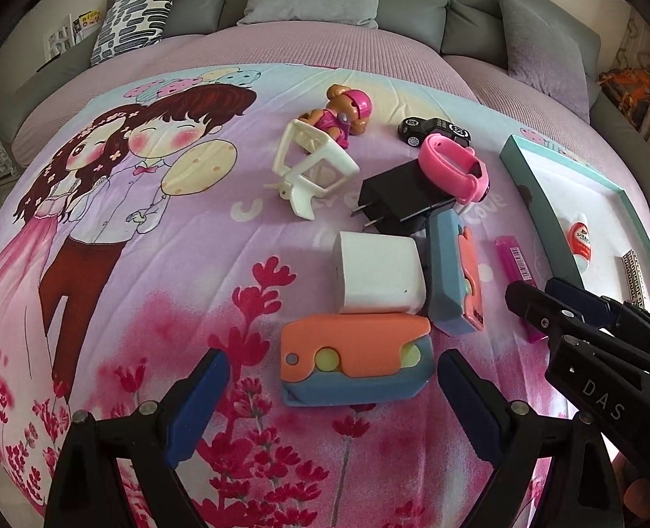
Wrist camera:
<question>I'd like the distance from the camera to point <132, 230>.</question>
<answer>About 15.4 cm.</answer>
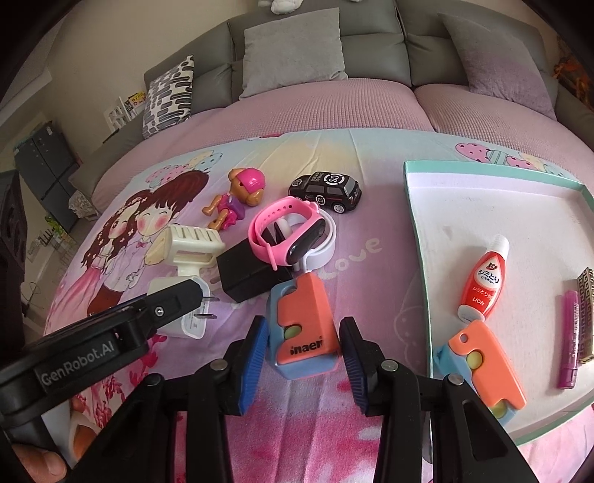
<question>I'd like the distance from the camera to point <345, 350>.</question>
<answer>About 10.0 cm.</answer>
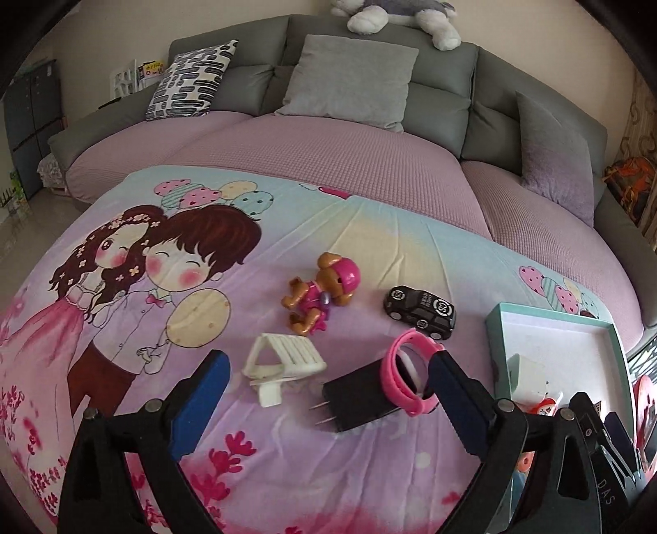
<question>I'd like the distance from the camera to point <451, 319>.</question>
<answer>About 20.5 cm.</answer>
